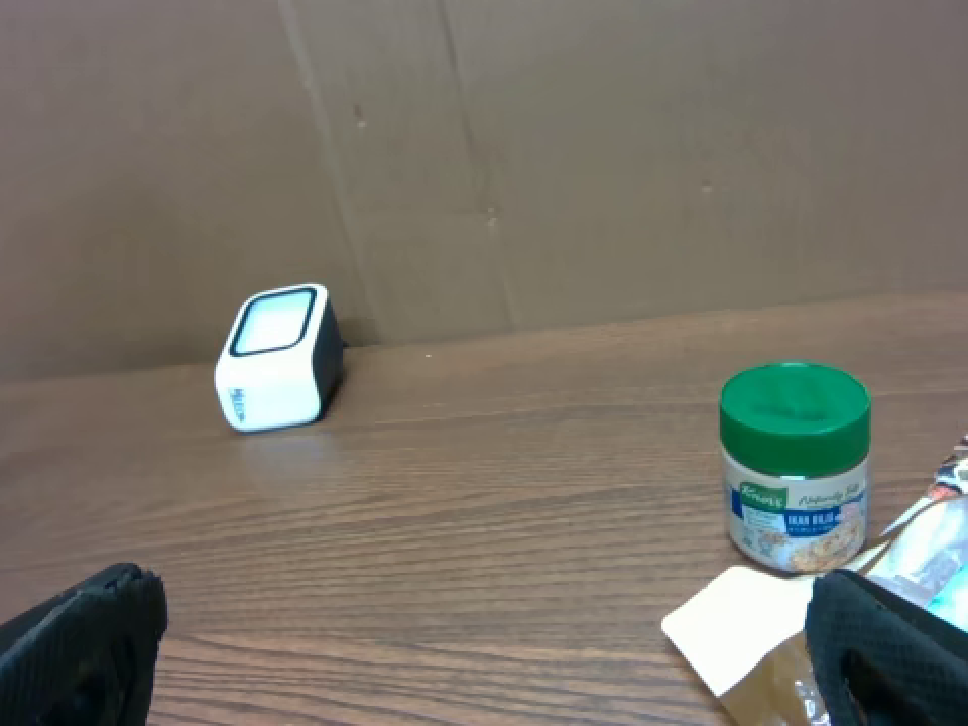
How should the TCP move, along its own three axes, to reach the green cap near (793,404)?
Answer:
Go 13.3 centimetres to the right, 7.1 centimetres down and 19.2 centimetres forward.
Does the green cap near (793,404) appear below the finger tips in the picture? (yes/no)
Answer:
No.
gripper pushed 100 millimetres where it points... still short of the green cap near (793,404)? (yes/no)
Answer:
Yes
